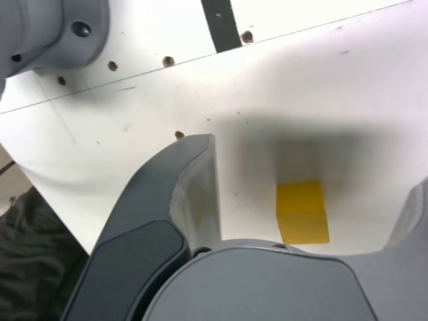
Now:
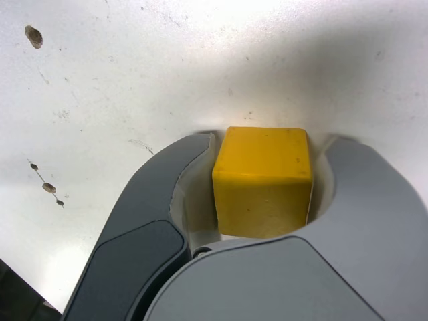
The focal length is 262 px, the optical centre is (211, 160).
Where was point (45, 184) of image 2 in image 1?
hidden
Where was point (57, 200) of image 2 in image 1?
hidden
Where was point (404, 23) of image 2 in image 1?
[379, 143]
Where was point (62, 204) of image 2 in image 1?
hidden
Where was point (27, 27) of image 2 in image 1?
[177, 131]
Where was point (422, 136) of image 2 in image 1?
[393, 190]
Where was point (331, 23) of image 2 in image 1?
[345, 140]
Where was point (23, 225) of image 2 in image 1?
hidden
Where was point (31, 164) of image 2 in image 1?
hidden
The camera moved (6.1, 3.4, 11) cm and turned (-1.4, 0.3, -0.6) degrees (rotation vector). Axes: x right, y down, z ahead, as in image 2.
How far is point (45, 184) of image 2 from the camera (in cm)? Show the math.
In image 1: hidden, so can't triangulate
Estimated depth ≈ 20.4 cm
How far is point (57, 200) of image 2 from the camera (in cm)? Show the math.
In image 1: hidden, so can't triangulate
Estimated depth ≈ 21.3 cm
